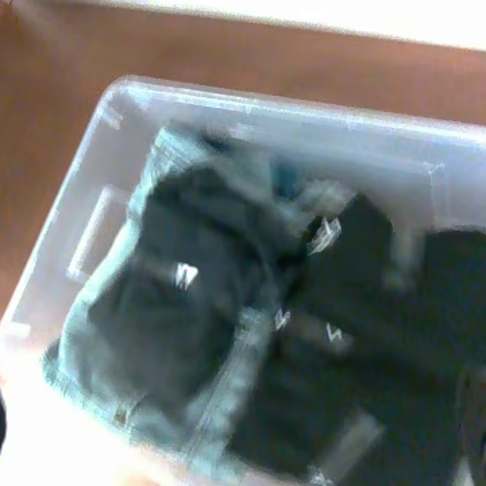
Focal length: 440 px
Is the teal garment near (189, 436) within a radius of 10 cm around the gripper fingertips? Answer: no
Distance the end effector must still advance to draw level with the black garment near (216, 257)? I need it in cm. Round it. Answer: approx. 20 cm
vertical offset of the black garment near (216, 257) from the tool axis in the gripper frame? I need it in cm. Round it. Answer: down 7 cm
